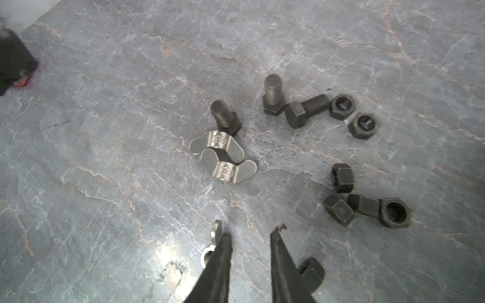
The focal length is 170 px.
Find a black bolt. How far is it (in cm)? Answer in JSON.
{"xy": [225, 118], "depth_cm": 15.9}
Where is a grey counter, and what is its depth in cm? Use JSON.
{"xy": [105, 131], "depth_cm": 21.8}
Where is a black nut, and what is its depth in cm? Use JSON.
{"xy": [311, 273], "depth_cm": 12.4}
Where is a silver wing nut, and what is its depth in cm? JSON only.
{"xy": [217, 230], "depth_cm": 16.1}
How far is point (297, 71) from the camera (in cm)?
19.6
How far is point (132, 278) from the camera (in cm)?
16.3
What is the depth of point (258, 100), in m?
0.193
